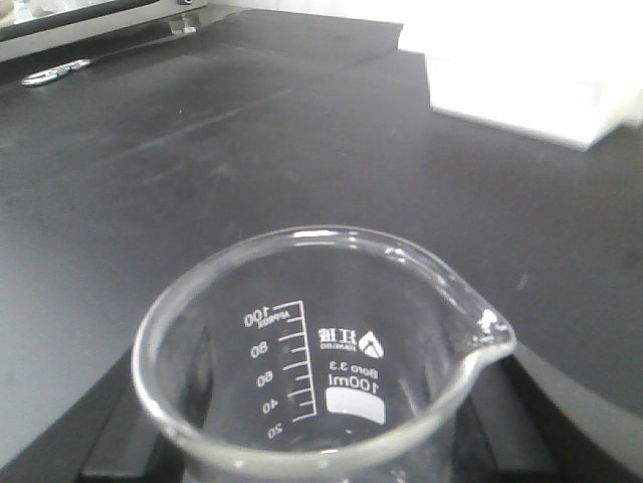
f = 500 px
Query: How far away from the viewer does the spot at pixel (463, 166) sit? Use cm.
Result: I'd say 37.2 cm.
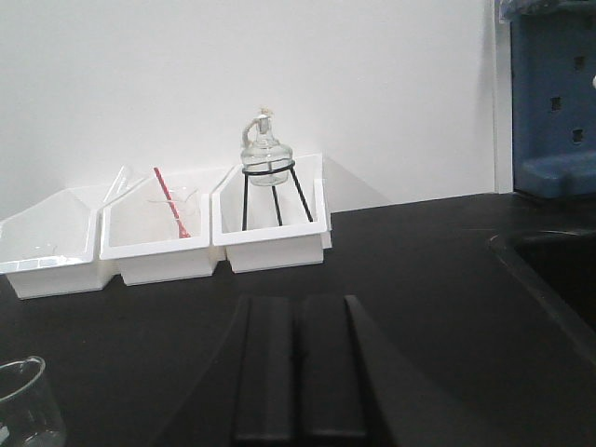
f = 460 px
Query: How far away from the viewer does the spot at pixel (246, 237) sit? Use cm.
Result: I'd say 59.9 cm.
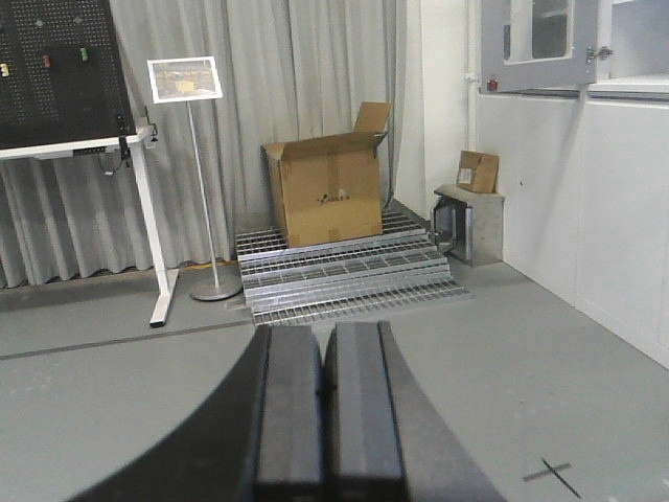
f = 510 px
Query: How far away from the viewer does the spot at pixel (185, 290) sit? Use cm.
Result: I'd say 270.3 cm.
